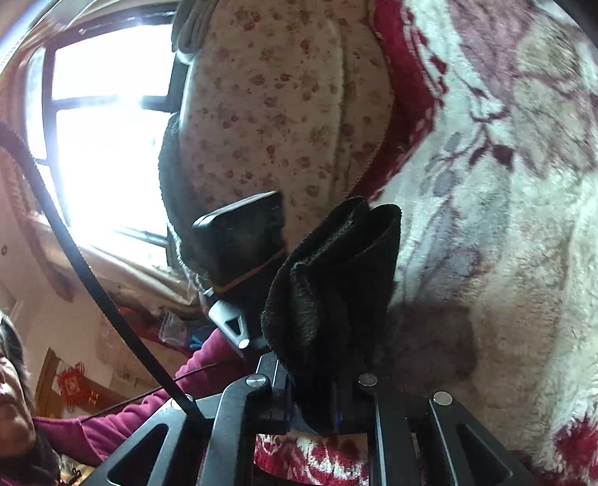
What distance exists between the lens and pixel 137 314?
4.362 ft

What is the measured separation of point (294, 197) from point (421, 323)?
0.437 metres

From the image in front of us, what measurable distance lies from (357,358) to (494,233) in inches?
4.38

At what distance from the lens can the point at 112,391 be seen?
4.556ft

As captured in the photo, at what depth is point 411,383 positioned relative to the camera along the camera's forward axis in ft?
0.413

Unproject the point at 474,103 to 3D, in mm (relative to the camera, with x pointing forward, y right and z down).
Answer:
(151, 155, -133)

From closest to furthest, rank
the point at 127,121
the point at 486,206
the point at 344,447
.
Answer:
the point at 486,206 < the point at 344,447 < the point at 127,121

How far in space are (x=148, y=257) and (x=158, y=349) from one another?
2.335 feet

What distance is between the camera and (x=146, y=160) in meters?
1.214

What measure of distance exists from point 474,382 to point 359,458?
0.394 feet

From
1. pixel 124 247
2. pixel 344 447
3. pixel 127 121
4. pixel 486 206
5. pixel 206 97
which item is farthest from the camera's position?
pixel 124 247

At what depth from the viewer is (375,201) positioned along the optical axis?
33.4cm

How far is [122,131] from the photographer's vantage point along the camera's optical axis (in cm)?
109.0

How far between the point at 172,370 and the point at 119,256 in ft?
3.166

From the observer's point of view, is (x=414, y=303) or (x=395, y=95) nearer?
(x=414, y=303)

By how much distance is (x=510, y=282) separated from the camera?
3.53 inches

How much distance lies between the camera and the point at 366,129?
15.22 inches

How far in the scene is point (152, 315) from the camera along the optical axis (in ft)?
4.479

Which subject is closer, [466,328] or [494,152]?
[466,328]

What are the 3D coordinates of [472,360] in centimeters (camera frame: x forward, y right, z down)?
(9.3, 9.1, 5.8)

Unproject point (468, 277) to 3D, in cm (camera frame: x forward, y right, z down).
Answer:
(12.0, 10.2, 1.8)

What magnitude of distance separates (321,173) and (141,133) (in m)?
1.237

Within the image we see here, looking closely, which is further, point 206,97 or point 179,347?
point 179,347
